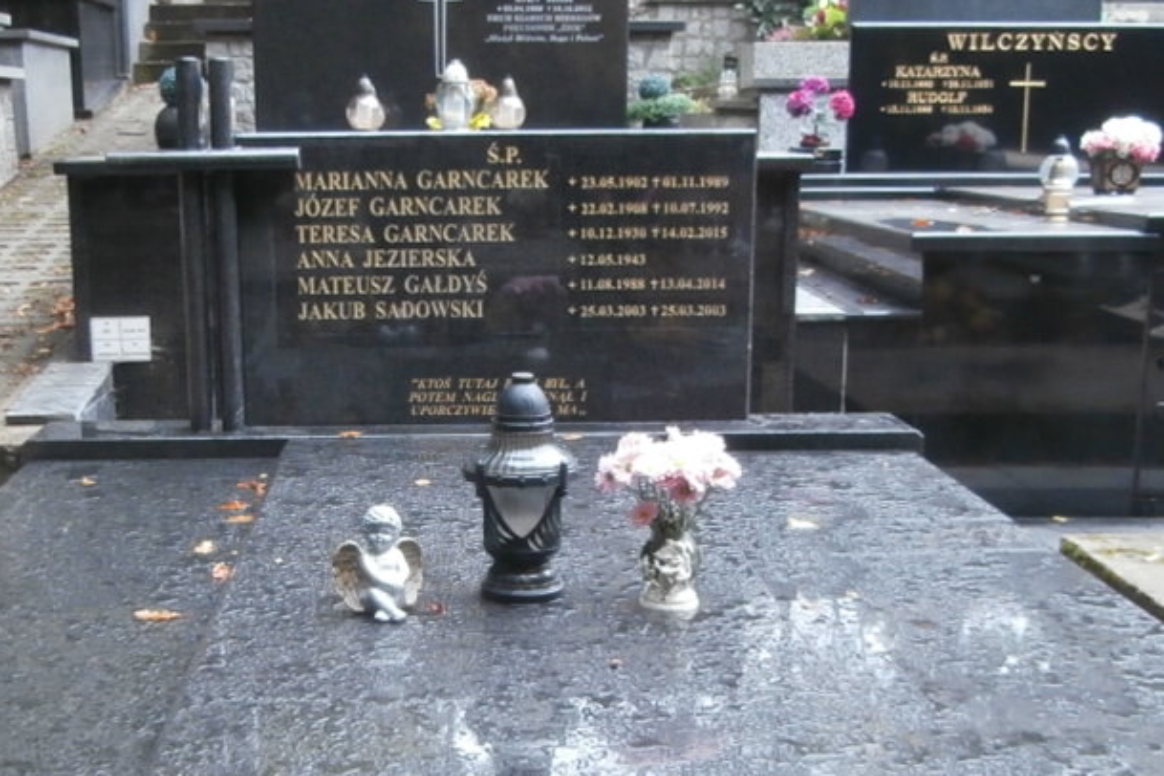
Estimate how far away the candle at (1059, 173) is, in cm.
546.7
